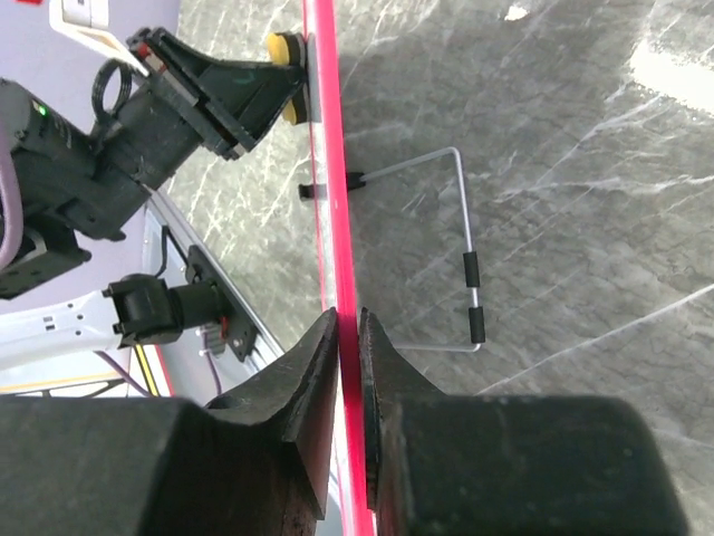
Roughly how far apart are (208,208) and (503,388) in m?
0.484

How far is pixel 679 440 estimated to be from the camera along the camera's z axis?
249 millimetres

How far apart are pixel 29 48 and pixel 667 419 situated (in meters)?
0.779

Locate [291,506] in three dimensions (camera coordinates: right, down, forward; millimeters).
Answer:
(-11, 37, 67)

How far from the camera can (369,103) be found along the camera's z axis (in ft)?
1.244

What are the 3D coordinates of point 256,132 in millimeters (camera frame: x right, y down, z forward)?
(-88, -106, 349)

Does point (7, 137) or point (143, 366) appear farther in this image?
point (143, 366)

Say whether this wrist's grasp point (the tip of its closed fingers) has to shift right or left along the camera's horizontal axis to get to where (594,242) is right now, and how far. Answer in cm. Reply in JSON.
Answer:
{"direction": "right", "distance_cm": 14.5}

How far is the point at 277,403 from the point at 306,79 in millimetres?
346

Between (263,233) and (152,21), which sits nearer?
(263,233)

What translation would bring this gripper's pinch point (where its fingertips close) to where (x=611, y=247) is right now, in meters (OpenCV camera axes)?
(0.152, -0.029, 0.110)

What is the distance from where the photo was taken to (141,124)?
0.301 meters

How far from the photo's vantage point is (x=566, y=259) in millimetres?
279

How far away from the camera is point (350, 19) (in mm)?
380

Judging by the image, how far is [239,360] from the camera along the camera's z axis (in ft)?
2.033

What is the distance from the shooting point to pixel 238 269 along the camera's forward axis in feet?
1.954

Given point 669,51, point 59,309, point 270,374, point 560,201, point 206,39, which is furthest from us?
point 206,39

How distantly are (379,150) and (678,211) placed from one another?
22.5 cm

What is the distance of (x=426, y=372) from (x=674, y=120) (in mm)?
252

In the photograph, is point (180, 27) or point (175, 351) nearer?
point (180, 27)

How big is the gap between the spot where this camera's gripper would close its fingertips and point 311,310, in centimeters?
34.3

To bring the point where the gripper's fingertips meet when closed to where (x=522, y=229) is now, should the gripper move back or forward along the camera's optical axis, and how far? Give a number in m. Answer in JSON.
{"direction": "forward", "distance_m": 0.148}

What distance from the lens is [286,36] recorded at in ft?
1.133

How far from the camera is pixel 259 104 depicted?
1.131ft

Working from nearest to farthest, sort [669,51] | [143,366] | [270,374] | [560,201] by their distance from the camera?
[270,374] → [669,51] → [560,201] → [143,366]

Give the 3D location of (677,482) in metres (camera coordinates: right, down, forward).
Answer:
(0.182, 0.127, 0.253)

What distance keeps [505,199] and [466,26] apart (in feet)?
0.407
